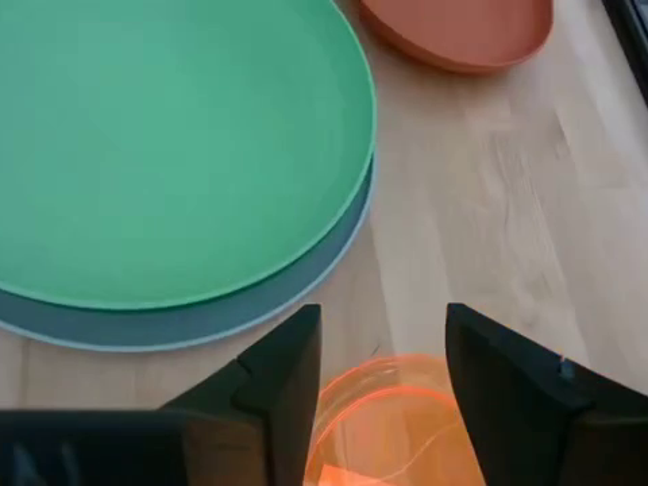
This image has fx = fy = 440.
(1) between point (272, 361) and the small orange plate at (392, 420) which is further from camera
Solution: the small orange plate at (392, 420)
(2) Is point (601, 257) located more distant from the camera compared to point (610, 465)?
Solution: yes
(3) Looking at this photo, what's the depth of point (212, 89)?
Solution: 11 inches
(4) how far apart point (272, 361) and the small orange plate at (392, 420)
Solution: 7 inches
